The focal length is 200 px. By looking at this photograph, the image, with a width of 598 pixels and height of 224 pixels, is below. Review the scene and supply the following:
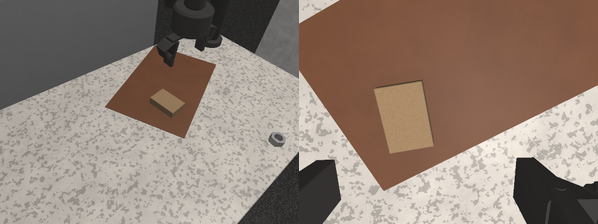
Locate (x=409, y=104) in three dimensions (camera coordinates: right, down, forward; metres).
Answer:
(-0.043, -0.008, 0.214)

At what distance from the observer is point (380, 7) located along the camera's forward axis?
208 mm

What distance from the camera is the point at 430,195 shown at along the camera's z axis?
26.7 cm

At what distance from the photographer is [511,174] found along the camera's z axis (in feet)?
0.876

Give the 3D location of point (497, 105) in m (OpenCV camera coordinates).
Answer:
(0.061, -0.008, 0.241)

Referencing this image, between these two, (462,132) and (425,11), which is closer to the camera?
(425,11)

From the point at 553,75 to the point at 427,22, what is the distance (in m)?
0.160

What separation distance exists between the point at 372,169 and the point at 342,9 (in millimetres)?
189

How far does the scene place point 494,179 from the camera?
0.876 feet

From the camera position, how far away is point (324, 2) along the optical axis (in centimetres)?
20.5

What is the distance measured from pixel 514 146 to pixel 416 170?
13.2cm

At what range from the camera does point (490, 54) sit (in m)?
0.227

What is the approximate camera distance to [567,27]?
0.225 meters

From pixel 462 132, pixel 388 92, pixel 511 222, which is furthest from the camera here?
pixel 511 222

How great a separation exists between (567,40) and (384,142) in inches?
9.88

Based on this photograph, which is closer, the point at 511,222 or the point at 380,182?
the point at 380,182

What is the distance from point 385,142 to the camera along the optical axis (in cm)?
24.5

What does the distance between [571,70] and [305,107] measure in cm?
32.0

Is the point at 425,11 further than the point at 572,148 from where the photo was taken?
No

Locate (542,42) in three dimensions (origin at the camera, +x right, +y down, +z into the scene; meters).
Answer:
(0.109, -0.080, 0.227)

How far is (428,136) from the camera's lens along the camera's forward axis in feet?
0.735

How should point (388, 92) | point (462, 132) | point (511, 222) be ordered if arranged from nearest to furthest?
point (388, 92) → point (462, 132) → point (511, 222)

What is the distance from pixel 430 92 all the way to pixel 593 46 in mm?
201
